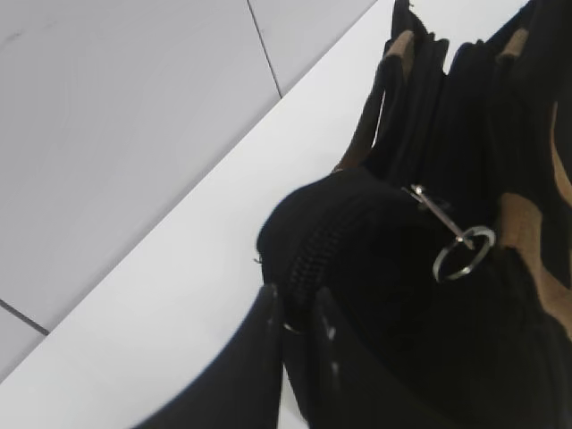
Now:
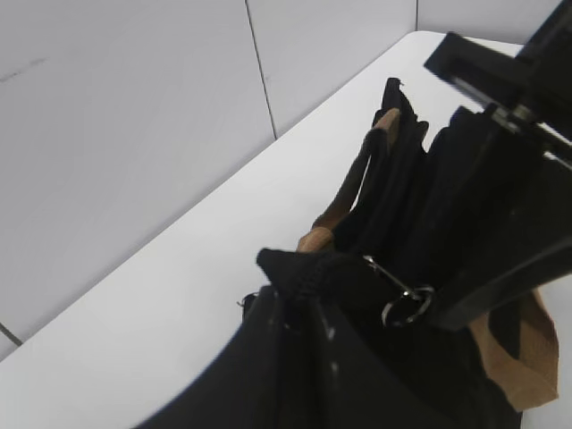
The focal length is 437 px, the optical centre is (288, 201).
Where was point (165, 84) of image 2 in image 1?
[156, 48]
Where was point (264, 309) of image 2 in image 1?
on the gripper
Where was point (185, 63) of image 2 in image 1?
[174, 23]
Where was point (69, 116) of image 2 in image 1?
[59, 93]
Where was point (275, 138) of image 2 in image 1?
[280, 96]
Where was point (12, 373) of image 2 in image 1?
[42, 363]
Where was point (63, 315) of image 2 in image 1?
[86, 300]
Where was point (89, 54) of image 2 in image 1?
[70, 22]
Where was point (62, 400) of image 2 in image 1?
[94, 385]
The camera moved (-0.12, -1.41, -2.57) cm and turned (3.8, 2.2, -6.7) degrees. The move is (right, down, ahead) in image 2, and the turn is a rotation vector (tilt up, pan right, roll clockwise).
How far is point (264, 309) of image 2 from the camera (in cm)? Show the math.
In image 1: it moves with the camera, so can't triangulate
Estimated depth ≈ 10.1 cm
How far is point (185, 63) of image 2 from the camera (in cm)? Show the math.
In image 1: (174, 23)
Lens distortion: small
Corrected for the turn = (174, 23) rotated by (-3.8, -2.2, 6.7) degrees = (179, 42)
Parallax in y = 42 - 63 = -21 px
Pixels from centre = 42 - 201 = -159 px
Depth = (focal length * move down - pixels from centre * move ahead) / parallax = (437 * (-1.41) - (-159) * (-2.57)) / (-21) = (-616.17 - 408.63) / (-21) = -1024.8 / (-21) = 48.8 cm
